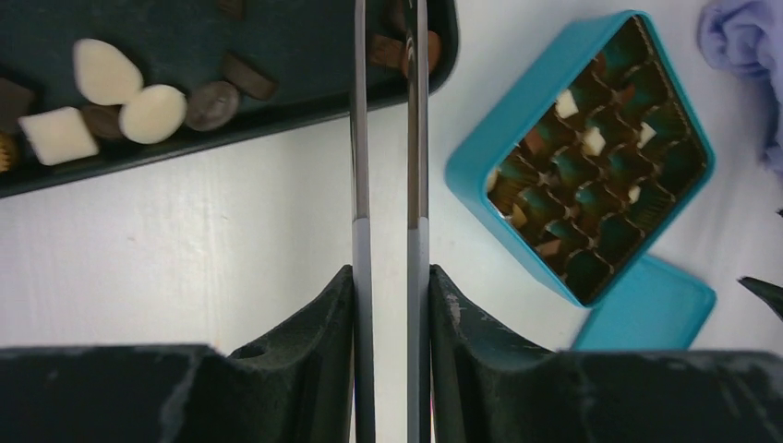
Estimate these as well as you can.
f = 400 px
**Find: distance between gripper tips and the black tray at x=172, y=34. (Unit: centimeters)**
21.0cm in a straight line.

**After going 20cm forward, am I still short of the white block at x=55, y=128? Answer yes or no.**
No

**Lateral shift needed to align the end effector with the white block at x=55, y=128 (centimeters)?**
From here, 18.8cm left.

